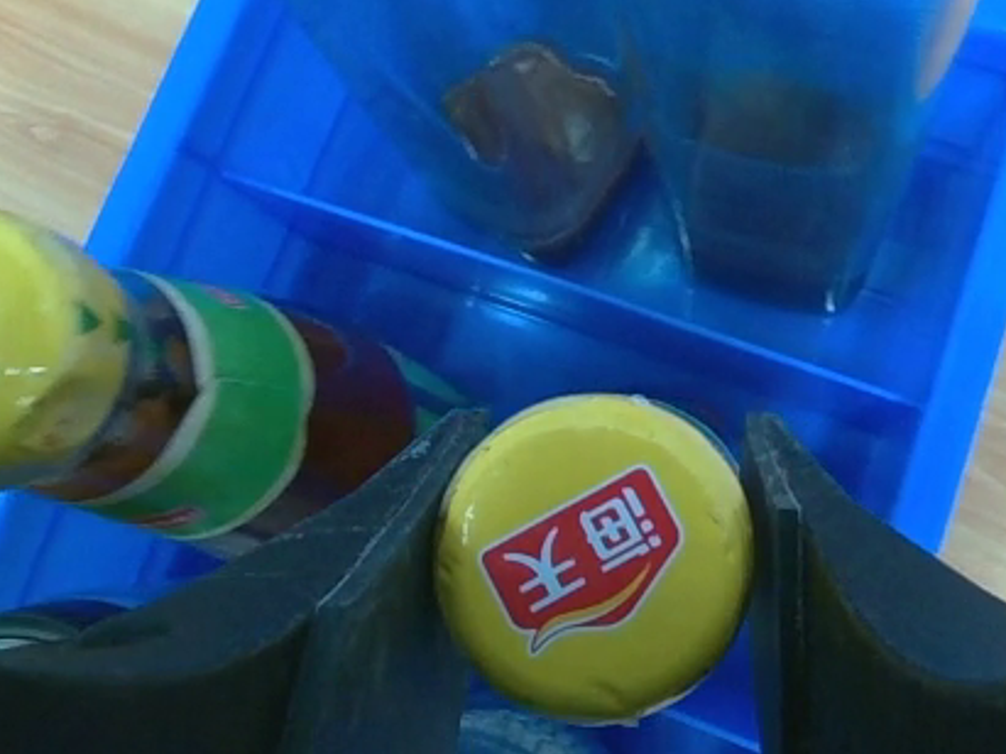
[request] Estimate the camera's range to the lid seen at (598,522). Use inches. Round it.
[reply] 4 inches
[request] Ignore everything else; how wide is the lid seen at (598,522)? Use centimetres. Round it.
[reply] 3 centimetres
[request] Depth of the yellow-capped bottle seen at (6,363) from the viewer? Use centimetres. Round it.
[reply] 12 centimetres
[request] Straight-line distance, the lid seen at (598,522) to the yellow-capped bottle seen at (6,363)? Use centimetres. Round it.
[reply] 7 centimetres
